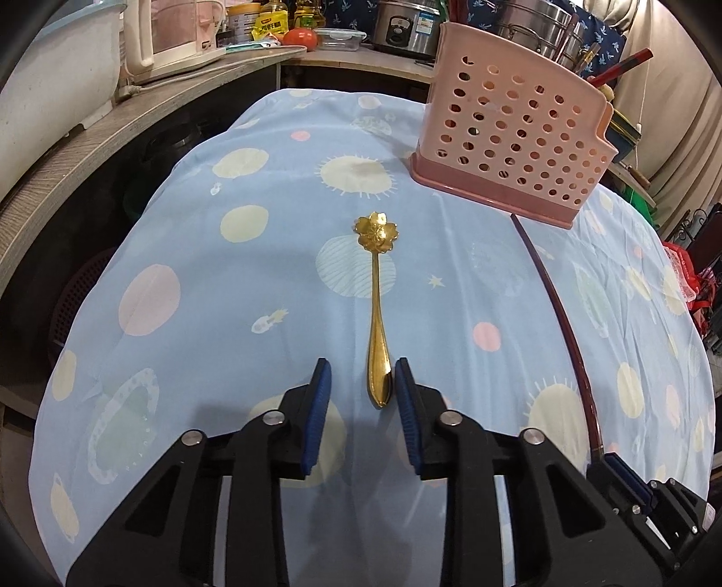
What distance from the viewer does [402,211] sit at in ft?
0.655

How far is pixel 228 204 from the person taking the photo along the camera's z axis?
0.592 feet

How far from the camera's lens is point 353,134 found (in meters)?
0.267

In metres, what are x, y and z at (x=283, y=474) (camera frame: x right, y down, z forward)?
(-0.023, 0.053, 0.066)

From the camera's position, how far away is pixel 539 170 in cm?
18.8

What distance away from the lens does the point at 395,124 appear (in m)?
0.295

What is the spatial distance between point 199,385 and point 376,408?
0.085 m

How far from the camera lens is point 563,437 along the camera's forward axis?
11.3 cm

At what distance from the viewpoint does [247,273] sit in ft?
0.492

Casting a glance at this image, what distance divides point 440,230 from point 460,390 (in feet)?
0.376

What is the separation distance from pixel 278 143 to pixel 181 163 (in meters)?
0.103

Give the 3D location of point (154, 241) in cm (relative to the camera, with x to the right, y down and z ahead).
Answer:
(-14.7, -3.7, 15.4)

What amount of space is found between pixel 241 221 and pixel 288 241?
0.128 ft

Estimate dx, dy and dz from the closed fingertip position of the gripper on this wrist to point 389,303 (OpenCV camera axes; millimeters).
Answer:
(15, -29, 23)

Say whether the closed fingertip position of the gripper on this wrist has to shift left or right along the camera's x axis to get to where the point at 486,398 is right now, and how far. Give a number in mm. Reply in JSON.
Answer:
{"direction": "right", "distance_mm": 65}

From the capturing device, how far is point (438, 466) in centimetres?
6.4

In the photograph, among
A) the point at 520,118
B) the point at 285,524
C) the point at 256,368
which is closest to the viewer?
the point at 285,524

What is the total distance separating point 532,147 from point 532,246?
8.4cm

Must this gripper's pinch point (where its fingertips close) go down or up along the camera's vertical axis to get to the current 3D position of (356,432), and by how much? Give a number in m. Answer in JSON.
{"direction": "down", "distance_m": 0.027}

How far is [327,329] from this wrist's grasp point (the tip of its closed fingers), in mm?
25

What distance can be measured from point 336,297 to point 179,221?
0.133m

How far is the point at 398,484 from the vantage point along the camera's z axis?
0.100 meters

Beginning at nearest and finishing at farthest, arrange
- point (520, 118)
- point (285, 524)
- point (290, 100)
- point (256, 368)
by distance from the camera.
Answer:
1. point (285, 524)
2. point (256, 368)
3. point (520, 118)
4. point (290, 100)

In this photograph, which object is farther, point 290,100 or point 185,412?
point 290,100

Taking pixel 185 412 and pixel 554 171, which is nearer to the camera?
pixel 185 412

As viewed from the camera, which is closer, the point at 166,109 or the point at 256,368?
the point at 256,368

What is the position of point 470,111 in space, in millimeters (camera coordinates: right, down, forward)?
(83, -138, 166)
